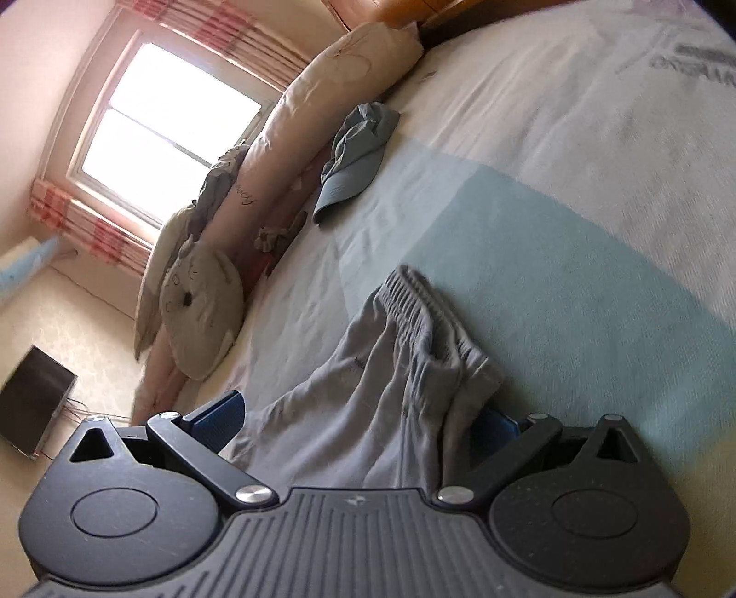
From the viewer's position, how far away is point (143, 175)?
2254 mm

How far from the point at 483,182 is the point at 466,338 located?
13.9 centimetres

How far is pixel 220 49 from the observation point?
5.425 ft

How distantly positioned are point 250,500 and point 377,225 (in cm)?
33.1

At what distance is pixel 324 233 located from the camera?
511mm

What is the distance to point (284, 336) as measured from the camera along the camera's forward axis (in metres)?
0.42

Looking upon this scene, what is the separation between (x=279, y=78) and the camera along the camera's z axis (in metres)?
1.85

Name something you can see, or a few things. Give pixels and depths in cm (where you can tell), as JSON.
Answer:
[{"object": "window", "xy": [170, 124]}, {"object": "bunched waistband", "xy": [428, 313], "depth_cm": 17.3}]

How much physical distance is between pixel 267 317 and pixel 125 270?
2654mm

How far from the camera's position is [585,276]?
0.12m

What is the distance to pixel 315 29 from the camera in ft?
5.54

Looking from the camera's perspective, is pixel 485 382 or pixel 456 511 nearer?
pixel 456 511

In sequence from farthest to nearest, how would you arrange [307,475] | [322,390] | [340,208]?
[340,208] > [322,390] > [307,475]

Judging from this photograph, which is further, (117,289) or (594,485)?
(117,289)

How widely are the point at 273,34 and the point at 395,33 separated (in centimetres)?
174.7

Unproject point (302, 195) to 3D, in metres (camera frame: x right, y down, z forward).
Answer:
(-0.139, -0.302, 0.808)

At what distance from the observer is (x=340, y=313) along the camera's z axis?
319mm

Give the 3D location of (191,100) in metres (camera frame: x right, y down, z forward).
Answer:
(-1.269, -1.645, 1.997)
